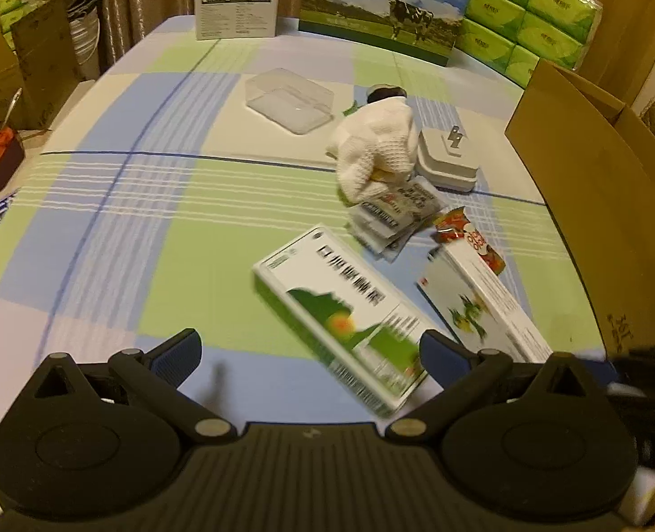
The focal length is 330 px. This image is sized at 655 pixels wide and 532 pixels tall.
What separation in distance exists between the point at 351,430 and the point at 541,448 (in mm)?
40

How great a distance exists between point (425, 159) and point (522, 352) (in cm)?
19.6

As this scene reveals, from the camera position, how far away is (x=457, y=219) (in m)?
0.264

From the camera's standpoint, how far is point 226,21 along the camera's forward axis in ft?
1.342

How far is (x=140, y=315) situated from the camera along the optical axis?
7.67 inches

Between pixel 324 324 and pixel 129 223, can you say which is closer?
pixel 324 324

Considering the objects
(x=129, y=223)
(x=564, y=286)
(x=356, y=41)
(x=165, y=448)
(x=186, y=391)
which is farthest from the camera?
(x=356, y=41)

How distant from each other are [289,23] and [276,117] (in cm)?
34.4

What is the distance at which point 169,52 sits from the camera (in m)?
0.394

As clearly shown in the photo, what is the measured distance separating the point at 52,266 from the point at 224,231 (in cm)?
14.8

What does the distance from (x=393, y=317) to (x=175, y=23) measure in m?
0.650

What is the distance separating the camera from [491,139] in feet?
1.252

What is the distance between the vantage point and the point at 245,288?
220mm

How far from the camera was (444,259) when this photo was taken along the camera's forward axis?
8.32 inches

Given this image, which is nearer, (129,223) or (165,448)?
(165,448)

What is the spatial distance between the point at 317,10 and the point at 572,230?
20.09 inches

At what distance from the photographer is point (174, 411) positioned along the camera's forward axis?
0.212 ft

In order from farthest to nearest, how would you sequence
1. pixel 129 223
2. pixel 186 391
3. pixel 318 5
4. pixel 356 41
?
pixel 356 41, pixel 318 5, pixel 129 223, pixel 186 391

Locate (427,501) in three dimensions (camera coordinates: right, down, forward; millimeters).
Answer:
(17, 38, 43)

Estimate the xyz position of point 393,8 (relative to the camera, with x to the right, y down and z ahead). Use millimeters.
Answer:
(115, -420, 423)

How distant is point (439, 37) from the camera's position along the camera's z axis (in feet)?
1.475

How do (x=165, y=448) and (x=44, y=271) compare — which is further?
(x=44, y=271)

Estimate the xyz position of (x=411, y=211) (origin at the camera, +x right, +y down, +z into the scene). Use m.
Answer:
(0.066, -0.042, 0.255)
